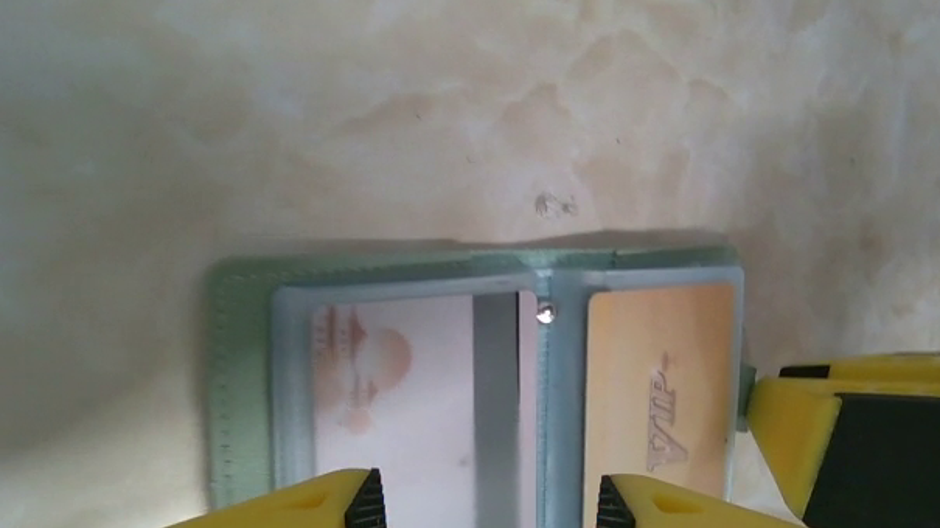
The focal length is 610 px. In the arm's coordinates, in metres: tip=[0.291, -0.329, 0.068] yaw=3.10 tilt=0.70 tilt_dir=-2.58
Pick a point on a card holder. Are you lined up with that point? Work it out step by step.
Card holder: pixel (241, 368)
Where the gripper would land, going straight down: (361, 418)
Gap right in the image ~ -0.025 m
Gap up in the image ~ 0.013 m
Image right, in the arm's axes = (cos(yaw), sin(yaw)) = (cos(3.10), sin(3.10)) = (-0.999, 0.042)
Image up, in the arm's axes = (-sin(yaw), cos(yaw)) = (-0.042, -0.999)
Move = gap right * image right + gap up * image up = -0.025 * (-0.999, 0.042) + 0.013 * (-0.042, -0.999) = (0.024, -0.014) m
Target = tip + move = (0.291, -0.329) + (0.024, -0.014) = (0.315, -0.343) m
Distance to move = sqrt(0.024**2 + (-0.014)**2) = 0.028 m
Lined up (within 0.02 m)? 0.028 >= 0.02, so no
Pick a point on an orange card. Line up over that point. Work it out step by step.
Orange card: pixel (661, 398)
Where the gripper would land, going straight down: (361, 418)
Gap right in the image ~ 0.080 m
Gap up in the image ~ -0.005 m (as if seen from straight overhead; perspective puts the point's pixel above the landing spot)
Image right, in the arm's axes = (cos(yaw), sin(yaw)) = (cos(3.10), sin(3.10)) = (-0.999, 0.042)
Image up, in the arm's axes = (-sin(yaw), cos(yaw)) = (-0.042, -0.999)
Move = gap right * image right + gap up * image up = 0.080 * (-0.999, 0.042) + (-0.005) * (-0.042, -0.999) = (-0.080, 0.008) m
Target = tip + move = (0.291, -0.329) + (-0.080, 0.008) = (0.211, -0.321) m
Distance to move = sqrt((-0.080)**2 + 0.008**2) = 0.080 m
Lined up already (within 0.02 m)? 0.080 >= 0.02, so no
